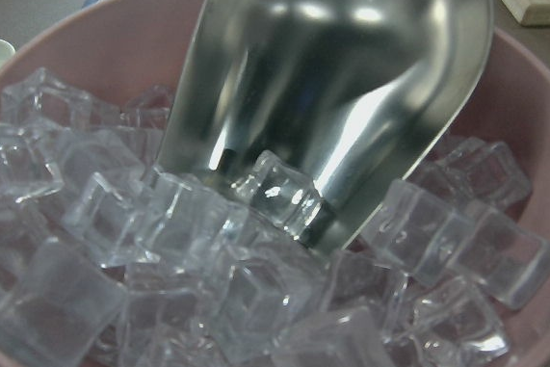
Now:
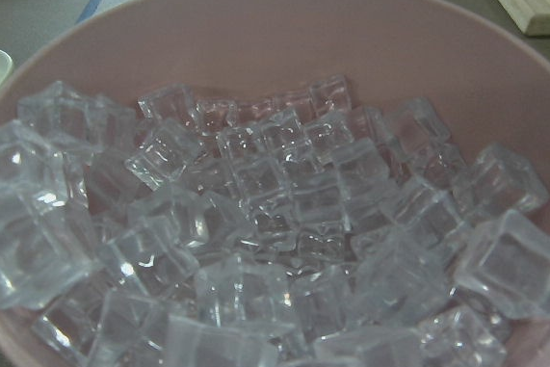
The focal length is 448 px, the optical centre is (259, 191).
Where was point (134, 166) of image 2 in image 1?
moved
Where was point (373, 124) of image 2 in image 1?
hidden
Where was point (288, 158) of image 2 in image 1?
moved
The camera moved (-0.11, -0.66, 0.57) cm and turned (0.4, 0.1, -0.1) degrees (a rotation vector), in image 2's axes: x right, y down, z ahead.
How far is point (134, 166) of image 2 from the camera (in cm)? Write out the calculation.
Match in image 1: it moved, so can't triangulate
Depth by eye ≈ 18.1 cm
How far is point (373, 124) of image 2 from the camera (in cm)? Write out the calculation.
Match in image 1: hidden, so can't triangulate
Depth by eye ≈ 21.4 cm
